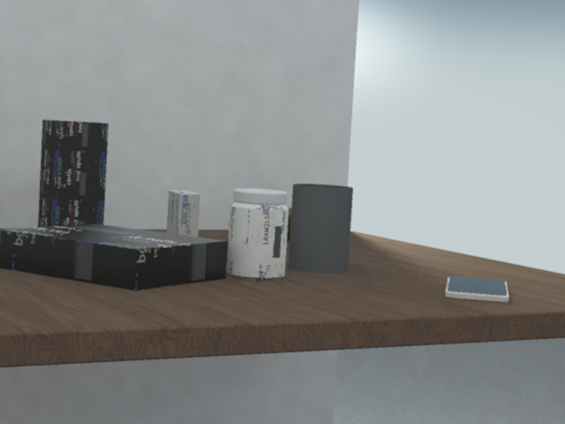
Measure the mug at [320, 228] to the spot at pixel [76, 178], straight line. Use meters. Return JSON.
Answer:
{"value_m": 0.38}
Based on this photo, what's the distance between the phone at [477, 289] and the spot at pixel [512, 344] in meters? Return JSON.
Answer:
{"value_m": 4.45}
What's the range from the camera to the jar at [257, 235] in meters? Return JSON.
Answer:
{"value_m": 1.43}
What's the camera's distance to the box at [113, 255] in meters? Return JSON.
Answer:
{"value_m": 1.33}
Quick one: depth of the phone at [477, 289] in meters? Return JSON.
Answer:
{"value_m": 1.43}
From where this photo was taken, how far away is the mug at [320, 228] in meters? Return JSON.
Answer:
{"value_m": 1.55}
